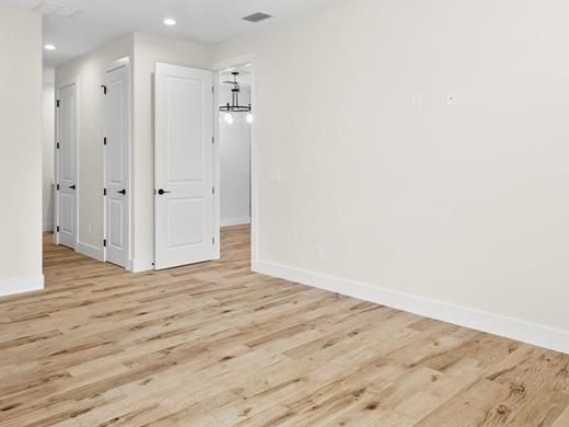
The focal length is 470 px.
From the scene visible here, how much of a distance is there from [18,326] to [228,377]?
6.52 feet

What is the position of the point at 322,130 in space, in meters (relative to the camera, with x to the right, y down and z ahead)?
(0.39, -0.87, 4.80)

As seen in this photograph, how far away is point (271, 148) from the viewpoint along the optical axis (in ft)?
17.6

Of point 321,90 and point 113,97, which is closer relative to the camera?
point 321,90

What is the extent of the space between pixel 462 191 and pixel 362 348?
1443 mm

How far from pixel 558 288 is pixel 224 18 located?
3.95 meters

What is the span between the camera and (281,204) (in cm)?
534

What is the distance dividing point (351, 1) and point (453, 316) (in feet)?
9.76

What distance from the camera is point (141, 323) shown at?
3.89 metres

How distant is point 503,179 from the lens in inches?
137

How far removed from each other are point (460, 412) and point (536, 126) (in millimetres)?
1982

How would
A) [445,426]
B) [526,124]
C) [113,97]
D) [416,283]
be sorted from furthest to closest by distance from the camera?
[113,97]
[416,283]
[526,124]
[445,426]

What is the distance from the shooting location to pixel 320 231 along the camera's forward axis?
494 cm

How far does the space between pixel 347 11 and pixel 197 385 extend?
3513mm

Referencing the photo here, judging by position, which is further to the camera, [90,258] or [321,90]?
[90,258]

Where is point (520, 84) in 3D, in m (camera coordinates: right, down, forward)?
(1.71, -0.94, 3.31)

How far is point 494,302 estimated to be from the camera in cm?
362

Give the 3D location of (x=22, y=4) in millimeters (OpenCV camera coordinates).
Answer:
(-2551, -2042, 4433)

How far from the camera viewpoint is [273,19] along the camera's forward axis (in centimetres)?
493

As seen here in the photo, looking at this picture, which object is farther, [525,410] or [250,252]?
[250,252]

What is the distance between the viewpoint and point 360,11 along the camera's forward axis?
429 cm

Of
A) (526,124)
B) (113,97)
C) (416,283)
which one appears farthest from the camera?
(113,97)

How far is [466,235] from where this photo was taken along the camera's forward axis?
373cm
